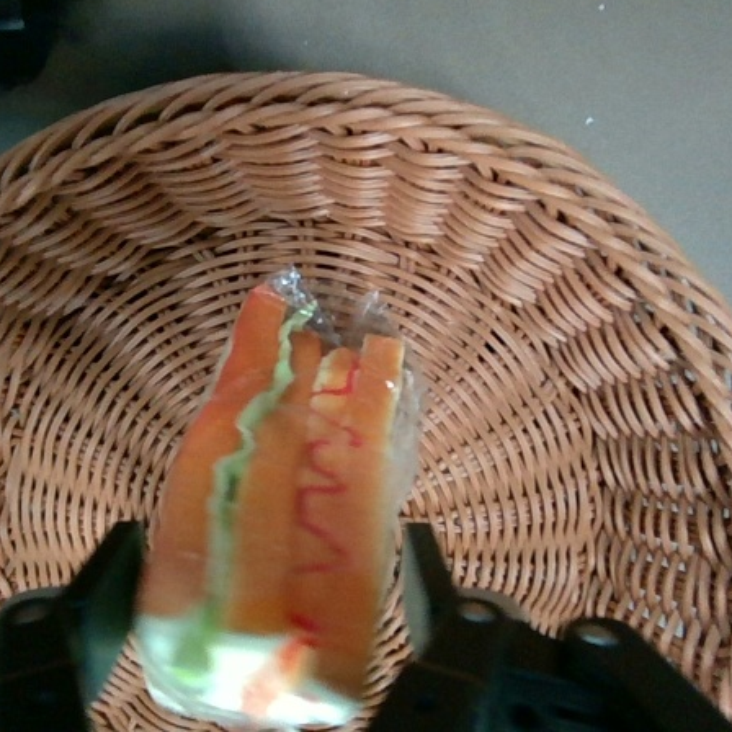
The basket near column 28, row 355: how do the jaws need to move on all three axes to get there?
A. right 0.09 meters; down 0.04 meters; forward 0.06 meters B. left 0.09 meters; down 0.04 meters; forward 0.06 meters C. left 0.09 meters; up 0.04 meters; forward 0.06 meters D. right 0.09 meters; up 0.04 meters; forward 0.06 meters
C.
